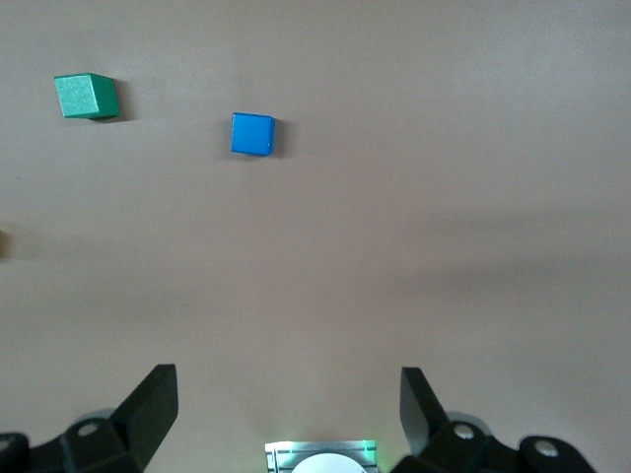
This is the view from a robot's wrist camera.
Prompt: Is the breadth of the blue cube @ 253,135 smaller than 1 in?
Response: no

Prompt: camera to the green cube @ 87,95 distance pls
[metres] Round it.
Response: I'd say 0.48 m.

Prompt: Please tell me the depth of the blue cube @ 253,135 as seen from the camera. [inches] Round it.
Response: That's 19 in.

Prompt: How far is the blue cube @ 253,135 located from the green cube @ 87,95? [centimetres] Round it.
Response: roughly 22 cm

